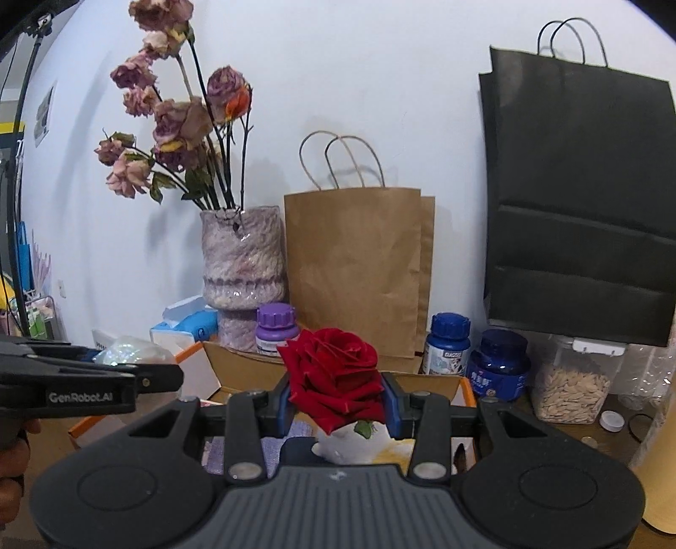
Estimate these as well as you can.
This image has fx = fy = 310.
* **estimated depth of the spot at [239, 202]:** 50.2 centimetres.
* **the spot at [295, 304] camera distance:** 47.0 centimetres.
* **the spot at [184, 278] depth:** 64.1 centimetres.
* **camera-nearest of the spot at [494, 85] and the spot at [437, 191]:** The spot at [494, 85].
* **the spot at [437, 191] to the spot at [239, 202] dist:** 32.4 centimetres.
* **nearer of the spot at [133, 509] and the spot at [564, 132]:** The spot at [133, 509].
